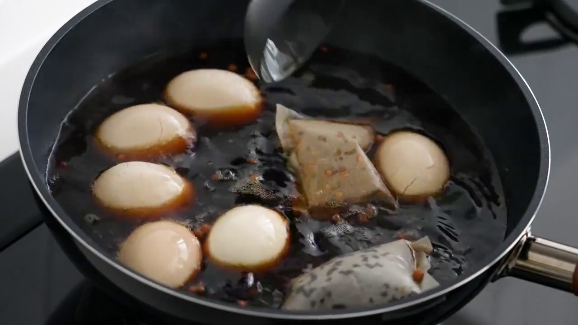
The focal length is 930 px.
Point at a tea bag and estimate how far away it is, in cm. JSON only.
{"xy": [364, 277], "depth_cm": 46.4}
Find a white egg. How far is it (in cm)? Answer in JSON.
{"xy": [141, 188], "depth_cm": 51.3}
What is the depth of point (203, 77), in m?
0.586
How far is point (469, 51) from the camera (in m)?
0.573
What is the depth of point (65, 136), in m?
0.551
